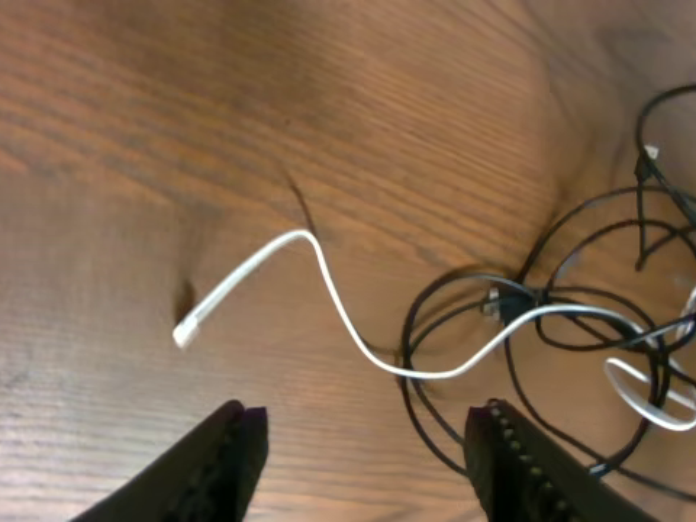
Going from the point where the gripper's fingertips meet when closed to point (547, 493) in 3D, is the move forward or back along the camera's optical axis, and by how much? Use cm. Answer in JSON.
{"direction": "back", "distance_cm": 3.2}

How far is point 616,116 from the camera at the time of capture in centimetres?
43.5

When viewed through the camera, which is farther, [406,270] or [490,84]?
[490,84]

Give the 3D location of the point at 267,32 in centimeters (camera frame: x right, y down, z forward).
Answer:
(-5.1, -14.6, 30.2)

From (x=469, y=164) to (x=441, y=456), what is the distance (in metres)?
0.227

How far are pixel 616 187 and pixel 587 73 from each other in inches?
4.32

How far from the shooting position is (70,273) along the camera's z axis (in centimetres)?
26.1

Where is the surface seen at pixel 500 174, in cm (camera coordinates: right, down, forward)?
(12.5, -7.0, 37.9)

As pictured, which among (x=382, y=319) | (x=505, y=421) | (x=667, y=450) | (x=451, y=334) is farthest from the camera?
(x=667, y=450)

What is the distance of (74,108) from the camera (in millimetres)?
260

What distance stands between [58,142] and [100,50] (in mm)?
57

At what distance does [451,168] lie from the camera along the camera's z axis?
360 millimetres

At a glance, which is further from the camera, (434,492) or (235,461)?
(434,492)

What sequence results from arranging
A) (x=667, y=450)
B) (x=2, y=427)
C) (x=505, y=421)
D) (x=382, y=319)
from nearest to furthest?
(x=505, y=421) → (x=2, y=427) → (x=382, y=319) → (x=667, y=450)

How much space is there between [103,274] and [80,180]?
0.053 metres

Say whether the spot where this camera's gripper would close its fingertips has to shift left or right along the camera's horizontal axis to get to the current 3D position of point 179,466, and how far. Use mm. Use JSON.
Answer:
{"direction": "left", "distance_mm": 27}

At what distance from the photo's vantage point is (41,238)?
0.838ft

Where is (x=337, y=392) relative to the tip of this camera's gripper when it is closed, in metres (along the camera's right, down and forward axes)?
(-0.010, 0.056, 0.229)

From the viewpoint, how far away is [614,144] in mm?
433

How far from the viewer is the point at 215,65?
0.289 meters

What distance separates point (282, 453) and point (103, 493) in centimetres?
10.3

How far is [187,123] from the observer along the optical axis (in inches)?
11.16

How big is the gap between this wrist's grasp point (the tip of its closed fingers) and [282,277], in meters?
0.219

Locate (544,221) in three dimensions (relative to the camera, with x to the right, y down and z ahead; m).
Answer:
(0.169, -0.034, 0.399)

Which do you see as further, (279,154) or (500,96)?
(500,96)

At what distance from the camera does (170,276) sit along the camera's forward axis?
28.1 cm
